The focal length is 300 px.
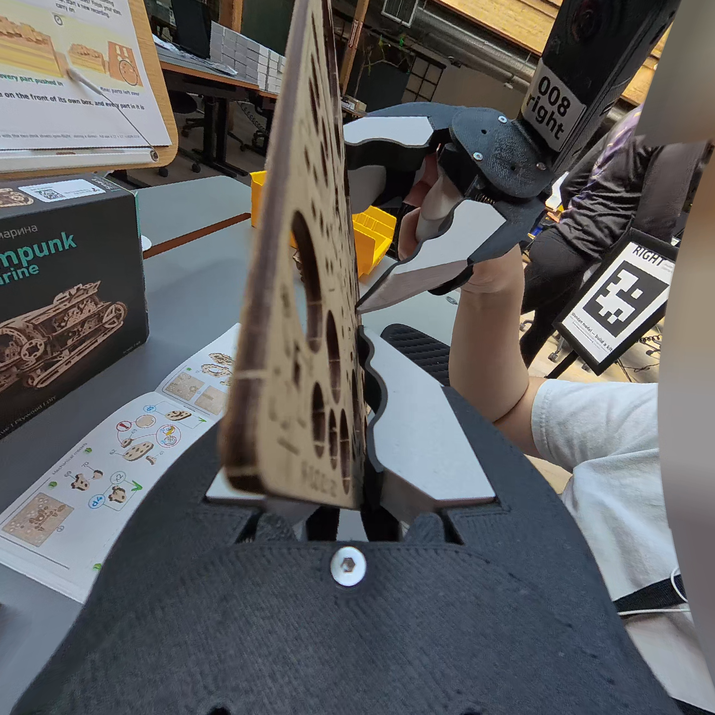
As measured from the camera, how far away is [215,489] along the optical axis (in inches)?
2.61

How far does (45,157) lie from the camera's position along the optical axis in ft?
0.932

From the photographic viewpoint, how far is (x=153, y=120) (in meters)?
0.392

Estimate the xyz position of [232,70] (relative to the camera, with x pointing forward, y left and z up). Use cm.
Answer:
(232.3, 97.1, 222.2)

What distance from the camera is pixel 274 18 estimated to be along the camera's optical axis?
4.950 meters

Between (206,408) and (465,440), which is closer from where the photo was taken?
(465,440)

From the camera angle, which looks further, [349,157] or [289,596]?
[349,157]

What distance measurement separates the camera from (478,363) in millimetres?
334

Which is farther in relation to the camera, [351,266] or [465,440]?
[351,266]

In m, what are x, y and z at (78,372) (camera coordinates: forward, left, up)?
(0.279, 0.259, -0.014)

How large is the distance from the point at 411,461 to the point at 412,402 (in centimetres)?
2.1

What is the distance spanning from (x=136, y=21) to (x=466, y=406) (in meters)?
0.577

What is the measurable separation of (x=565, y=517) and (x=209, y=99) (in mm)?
3539

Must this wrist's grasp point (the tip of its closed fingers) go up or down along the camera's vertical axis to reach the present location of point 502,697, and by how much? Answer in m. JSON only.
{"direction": "down", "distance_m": 0.057}

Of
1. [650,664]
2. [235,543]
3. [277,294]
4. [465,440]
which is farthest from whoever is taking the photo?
[650,664]

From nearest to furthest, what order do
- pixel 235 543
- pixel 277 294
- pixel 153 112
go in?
pixel 277 294 < pixel 235 543 < pixel 153 112

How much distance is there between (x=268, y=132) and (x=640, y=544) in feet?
14.881

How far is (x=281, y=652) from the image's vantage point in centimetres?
4.1

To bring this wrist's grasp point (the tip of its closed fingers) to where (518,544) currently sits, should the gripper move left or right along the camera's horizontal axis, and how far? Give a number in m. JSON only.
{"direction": "right", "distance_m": 0.031}

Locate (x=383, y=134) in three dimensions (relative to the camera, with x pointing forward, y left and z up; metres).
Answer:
(0.173, -0.015, 0.128)

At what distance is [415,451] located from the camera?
75 millimetres

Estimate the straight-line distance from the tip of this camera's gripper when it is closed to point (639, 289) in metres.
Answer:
0.912

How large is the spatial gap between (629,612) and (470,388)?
0.218 m

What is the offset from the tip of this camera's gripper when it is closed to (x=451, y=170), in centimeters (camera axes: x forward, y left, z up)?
(3.7, -6.0, 10.4)

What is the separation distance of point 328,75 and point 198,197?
0.732 metres

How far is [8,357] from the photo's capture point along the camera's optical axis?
0.699 ft

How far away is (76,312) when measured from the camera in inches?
9.75
